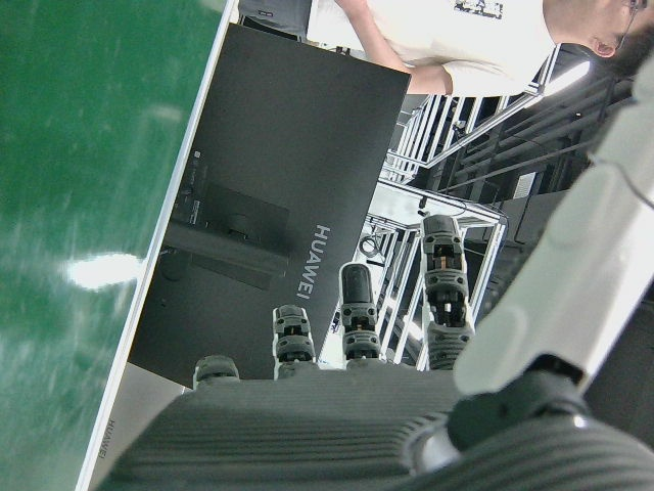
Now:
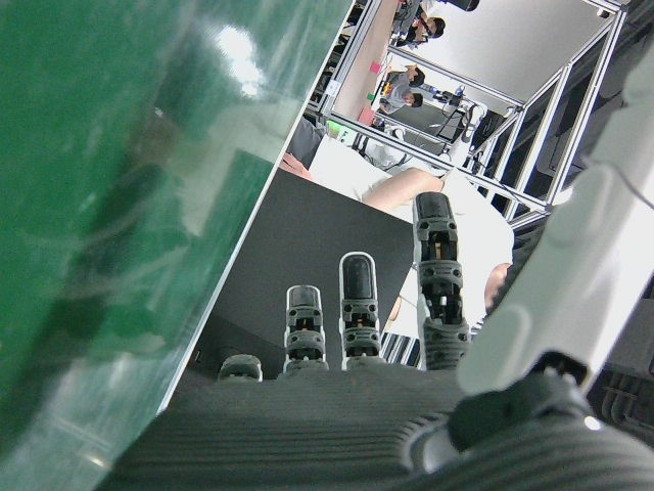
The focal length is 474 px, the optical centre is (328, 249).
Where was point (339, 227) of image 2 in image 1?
[326, 82]
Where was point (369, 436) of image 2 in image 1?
on the gripper
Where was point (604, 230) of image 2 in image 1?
moved
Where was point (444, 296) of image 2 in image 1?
moved
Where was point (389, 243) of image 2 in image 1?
[376, 92]
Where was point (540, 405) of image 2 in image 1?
on the gripper
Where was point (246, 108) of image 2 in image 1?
out of view
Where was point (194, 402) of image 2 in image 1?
on the gripper
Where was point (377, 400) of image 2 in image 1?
on the gripper
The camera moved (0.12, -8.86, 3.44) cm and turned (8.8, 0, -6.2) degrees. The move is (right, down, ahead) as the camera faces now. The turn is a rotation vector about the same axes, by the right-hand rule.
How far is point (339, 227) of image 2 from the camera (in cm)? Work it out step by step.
Same point in image 1: (326, 82)
Lens distortion: small
Without the rotation = (326, 82) rotated by (-8.8, 0, 6.2) degrees = (340, 161)
Parallax in y = 161 - 227 = -66 px
Pixels from centre = 161 - 249 = -88 px
Depth = (focal length * move down - pixels from centre * move ahead) / parallax = (474 * (-8.86) - (-88) * 3.44) / (-66) = (-4199.64 - (-302.72)) / (-66) = -3896.92 / (-66) = 59.0 cm
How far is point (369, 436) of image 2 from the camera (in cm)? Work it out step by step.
Same point in image 1: it moves with the camera, so can't triangulate
Depth: about 7.5 cm
